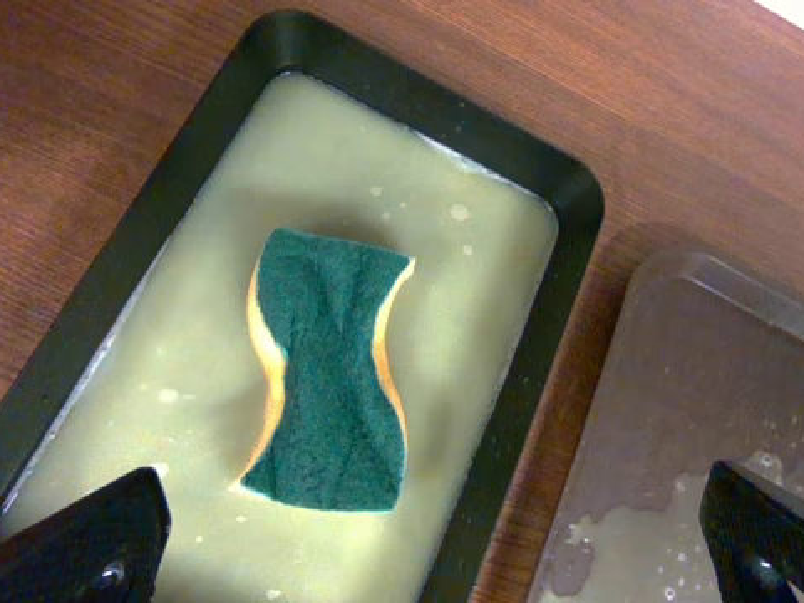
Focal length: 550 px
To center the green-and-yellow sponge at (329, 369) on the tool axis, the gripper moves 4 cm left and 5 cm down.
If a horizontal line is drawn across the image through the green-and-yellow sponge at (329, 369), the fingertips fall below it.
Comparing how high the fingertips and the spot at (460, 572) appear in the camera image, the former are higher.
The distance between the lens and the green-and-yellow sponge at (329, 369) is 23 cm.
